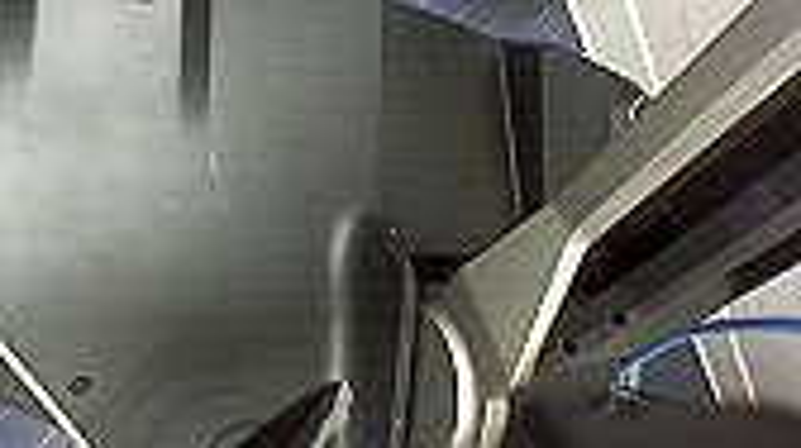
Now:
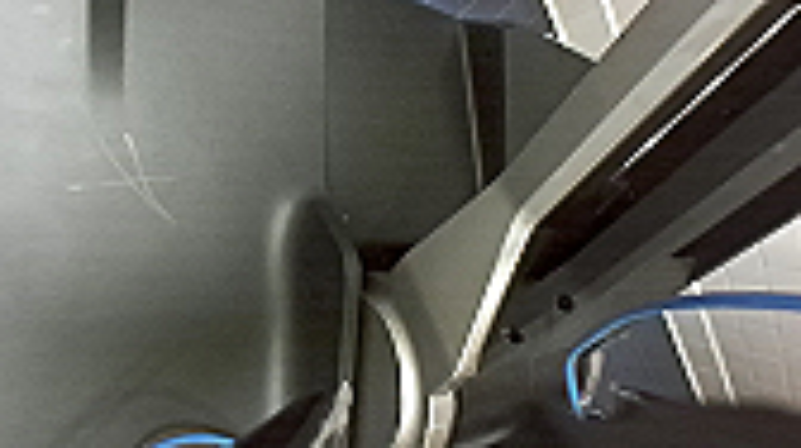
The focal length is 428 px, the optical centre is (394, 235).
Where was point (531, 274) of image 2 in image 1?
[582, 288]
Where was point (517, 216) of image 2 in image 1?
[574, 233]
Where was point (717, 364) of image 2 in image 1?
[741, 374]
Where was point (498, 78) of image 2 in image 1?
[536, 97]
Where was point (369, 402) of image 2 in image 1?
[425, 401]
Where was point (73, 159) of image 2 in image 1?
[167, 178]
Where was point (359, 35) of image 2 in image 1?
[406, 57]
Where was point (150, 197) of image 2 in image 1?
[228, 210]
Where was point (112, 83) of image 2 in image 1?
[199, 112]
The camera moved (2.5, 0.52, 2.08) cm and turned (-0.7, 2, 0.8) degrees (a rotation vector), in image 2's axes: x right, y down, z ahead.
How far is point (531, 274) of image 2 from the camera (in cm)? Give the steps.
Match in image 1: (582, 288)
Lens distortion: small
Corrected for the turn = (582, 288) rotated by (0.7, -2, -0.8) degrees = (565, 279)
Shift in x = 565 − 531 = 34 px
Pixels from centre = 565 − 394 = 171 px
Depth = (focal length × move right − pixels from centre × move ahead) / shift = (428 × 2.5 − 171 × 2.08) / 34 = (1070 − 355.68) / 34 = 714.32 / 34 = 21.0 cm
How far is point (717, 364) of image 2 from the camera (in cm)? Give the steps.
Match in image 1: (741, 374)
Lens distortion: small
Corrected for the turn = (741, 374) rotated by (0.7, -2, -0.8) degrees = (717, 360)
Shift in y = 360 − 364 = -4 px, too small to triangulate
Estimated depth ≈ 132.9 cm
